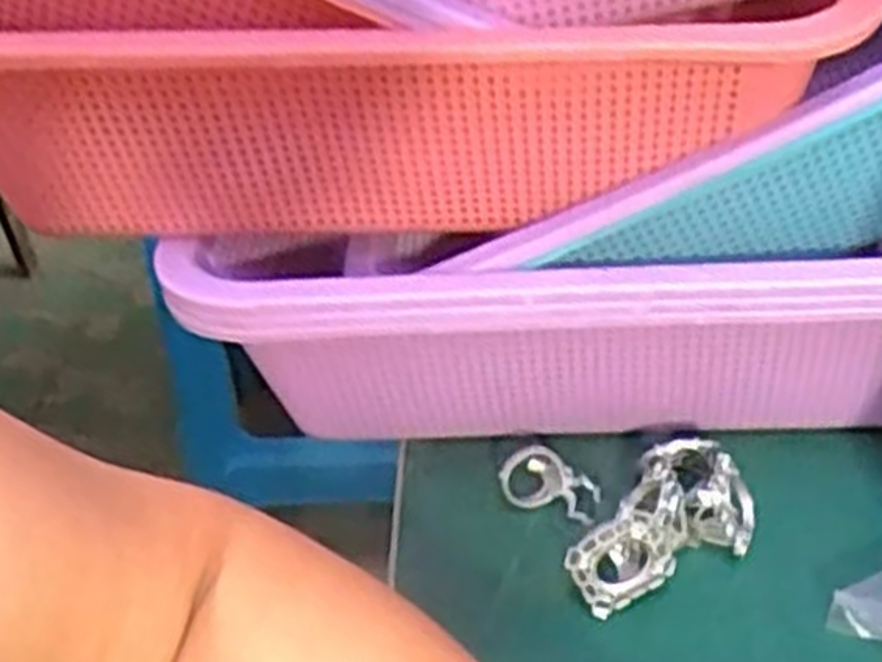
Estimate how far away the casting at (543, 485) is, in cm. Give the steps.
Edge pixels: (498, 470), (601, 496)
Real size ≈ 3.8 cm
Apparent size = sqrt((601 - 498)^2 + (496 - 470)^2) = 106 px
Focal length ≈ 1160 px
Depth = focal length * real size / apparent size = 1160 * 3.8 / 106 = 41.6 cm
